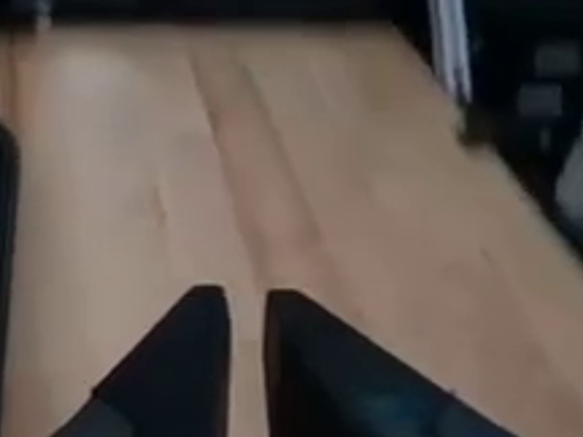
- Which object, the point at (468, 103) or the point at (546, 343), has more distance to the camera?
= point at (468, 103)
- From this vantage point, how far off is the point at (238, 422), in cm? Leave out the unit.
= 40.3
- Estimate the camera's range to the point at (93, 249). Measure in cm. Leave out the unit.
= 48.4
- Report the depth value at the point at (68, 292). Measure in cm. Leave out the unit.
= 45.2
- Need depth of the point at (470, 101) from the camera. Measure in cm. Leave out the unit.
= 68.2
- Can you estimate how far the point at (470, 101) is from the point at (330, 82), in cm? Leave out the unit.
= 10.6
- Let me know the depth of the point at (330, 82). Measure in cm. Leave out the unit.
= 68.5
